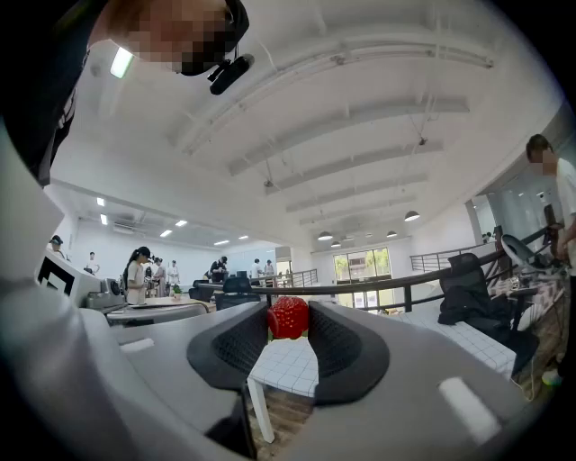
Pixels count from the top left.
So how far away from us is the strawberry in this picture in m? If something is missing from the image, reply "none". roughly 0.1 m
Let me know the depth of the surface at <321, 185>. Answer in m. roughly 4.2 m
Could you estimate how far the surface at <253, 174> is from the camera in m? roughly 3.4 m
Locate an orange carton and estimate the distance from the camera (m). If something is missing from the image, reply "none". none
